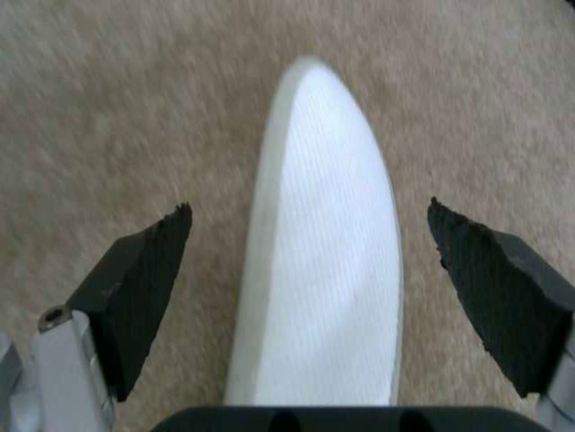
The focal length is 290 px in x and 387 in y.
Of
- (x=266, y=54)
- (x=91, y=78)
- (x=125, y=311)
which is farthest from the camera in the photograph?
(x=266, y=54)

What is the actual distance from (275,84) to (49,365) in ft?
0.628

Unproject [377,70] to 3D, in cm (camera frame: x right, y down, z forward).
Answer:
(8.4, -9.9, 26.5)

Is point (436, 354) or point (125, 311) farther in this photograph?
point (436, 354)

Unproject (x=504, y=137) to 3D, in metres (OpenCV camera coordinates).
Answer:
(0.220, -0.059, 0.290)

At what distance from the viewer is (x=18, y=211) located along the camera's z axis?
0.475 ft

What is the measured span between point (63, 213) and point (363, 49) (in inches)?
9.75

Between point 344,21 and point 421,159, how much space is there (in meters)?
0.117

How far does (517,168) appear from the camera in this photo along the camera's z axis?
278 millimetres

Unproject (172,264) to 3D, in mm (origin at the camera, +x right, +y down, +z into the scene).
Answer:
(-41, 13, 106)

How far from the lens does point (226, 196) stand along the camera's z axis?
182mm

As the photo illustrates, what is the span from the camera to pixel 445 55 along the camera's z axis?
1.004 feet

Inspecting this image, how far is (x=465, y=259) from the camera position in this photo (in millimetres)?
101

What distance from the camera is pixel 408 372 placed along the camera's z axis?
0.179 metres

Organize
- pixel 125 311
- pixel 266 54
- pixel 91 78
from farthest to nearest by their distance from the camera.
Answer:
pixel 266 54, pixel 91 78, pixel 125 311

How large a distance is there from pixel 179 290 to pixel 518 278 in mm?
145

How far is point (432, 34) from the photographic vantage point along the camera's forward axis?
1.011ft

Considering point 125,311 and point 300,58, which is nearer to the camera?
point 125,311

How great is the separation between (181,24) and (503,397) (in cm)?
29.5

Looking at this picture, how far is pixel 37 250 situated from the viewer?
0.466ft

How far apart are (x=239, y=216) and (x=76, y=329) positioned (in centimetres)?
11.6

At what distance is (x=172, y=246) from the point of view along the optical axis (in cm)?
10.6

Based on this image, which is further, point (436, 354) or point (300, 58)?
point (300, 58)
